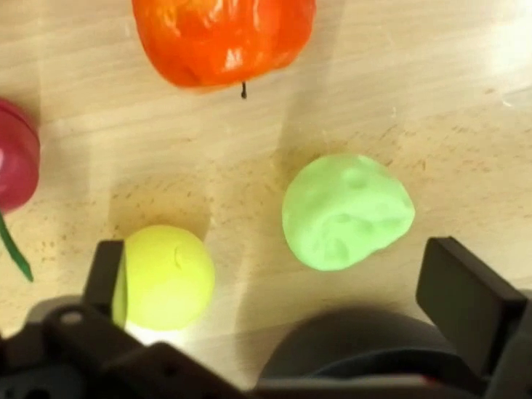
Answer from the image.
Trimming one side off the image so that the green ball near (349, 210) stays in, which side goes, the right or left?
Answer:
left
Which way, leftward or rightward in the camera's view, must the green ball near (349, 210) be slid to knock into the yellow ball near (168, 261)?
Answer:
leftward
